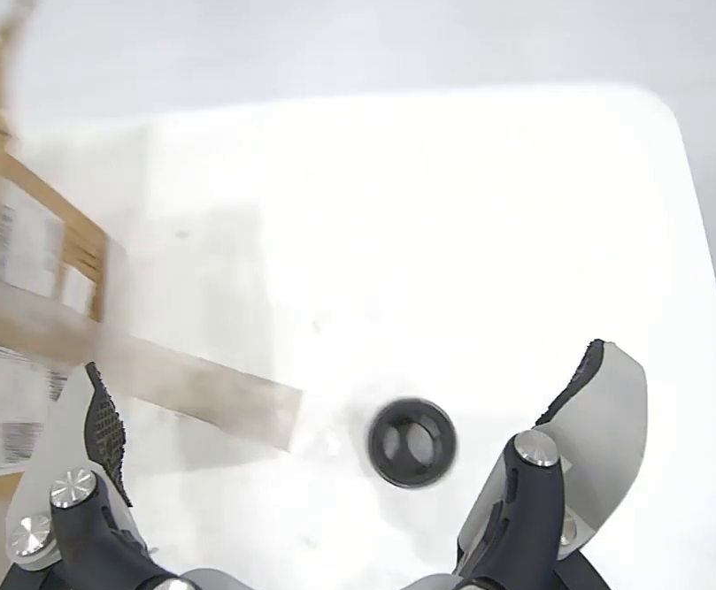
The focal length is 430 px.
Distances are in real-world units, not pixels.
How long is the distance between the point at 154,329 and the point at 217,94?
1278 mm

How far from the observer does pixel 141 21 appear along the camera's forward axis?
160.7 centimetres

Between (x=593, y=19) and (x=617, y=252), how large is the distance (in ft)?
4.71

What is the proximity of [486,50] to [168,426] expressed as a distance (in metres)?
1.46

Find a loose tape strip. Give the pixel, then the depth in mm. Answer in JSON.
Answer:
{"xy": [198, 391], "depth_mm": 354}

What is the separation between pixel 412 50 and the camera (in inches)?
54.95

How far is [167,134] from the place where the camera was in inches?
17.38

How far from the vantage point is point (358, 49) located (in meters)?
1.42

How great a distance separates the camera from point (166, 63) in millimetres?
1501

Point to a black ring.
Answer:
(413, 442)

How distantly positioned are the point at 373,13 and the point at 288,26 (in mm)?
300

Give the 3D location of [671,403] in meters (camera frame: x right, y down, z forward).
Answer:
(0.234, 0.082, 0.311)

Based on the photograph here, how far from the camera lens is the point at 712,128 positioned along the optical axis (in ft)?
3.85

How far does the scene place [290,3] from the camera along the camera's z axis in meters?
1.55

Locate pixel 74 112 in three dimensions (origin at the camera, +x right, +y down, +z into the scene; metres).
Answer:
(-0.996, -0.637, 1.459)

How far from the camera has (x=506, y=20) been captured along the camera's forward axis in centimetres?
141.0
